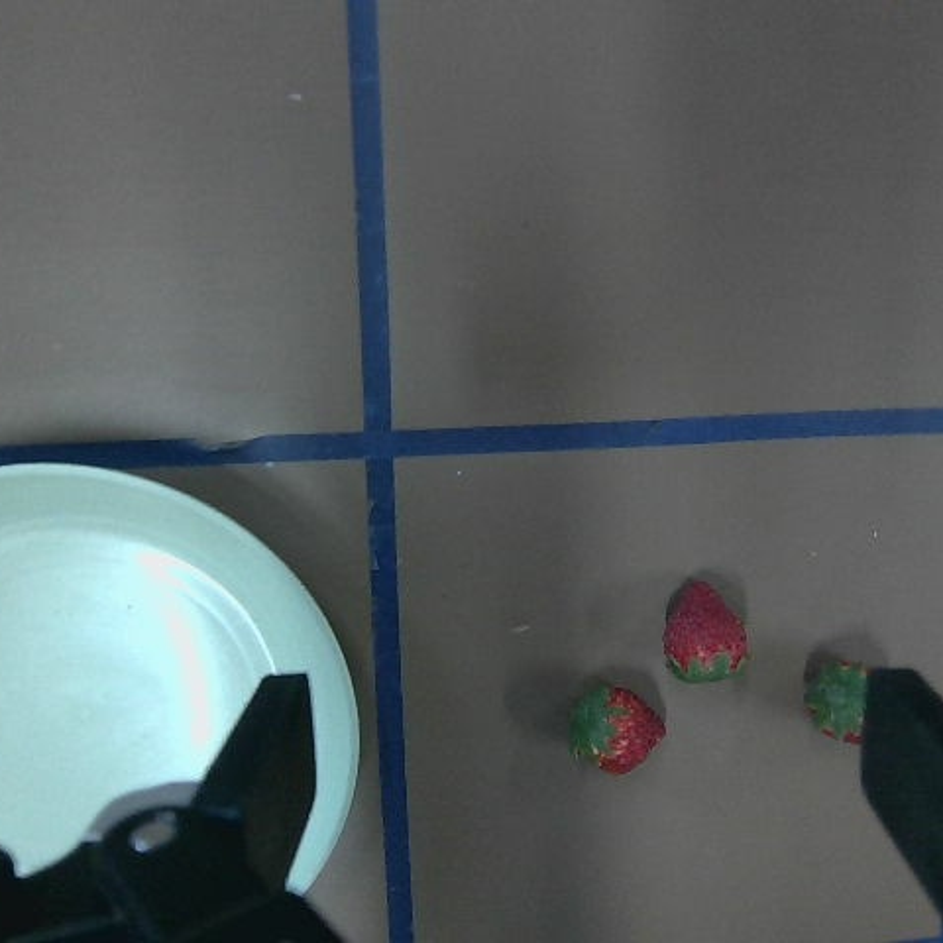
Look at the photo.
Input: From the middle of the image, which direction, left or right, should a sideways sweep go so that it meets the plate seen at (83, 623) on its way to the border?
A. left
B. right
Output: A. left
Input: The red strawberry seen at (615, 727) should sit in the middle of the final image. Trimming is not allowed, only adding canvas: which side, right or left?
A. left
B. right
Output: B. right
